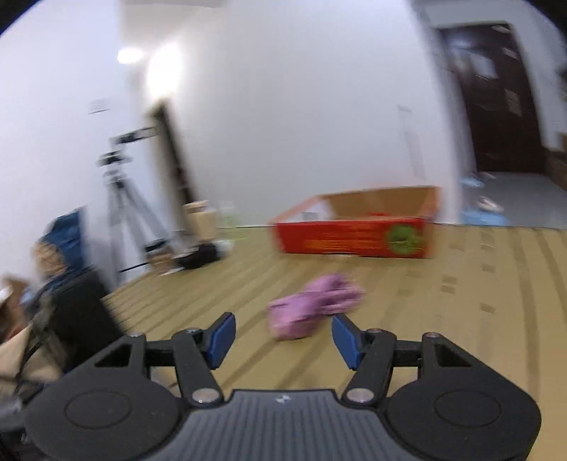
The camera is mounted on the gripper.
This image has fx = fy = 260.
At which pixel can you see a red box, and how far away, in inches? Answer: (354, 238), 17 inches
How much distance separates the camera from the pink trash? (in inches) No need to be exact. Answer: 12
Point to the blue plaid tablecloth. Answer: No blue plaid tablecloth visible.
